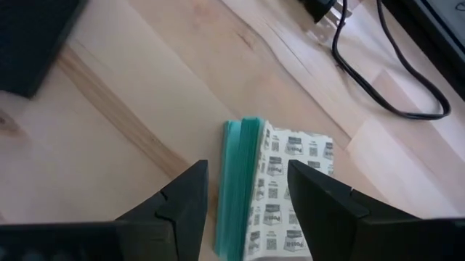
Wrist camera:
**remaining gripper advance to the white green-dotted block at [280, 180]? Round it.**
The white green-dotted block at [280, 180]: 3 cm.

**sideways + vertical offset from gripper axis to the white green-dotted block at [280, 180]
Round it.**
2 cm right and 3 cm down, roughly.

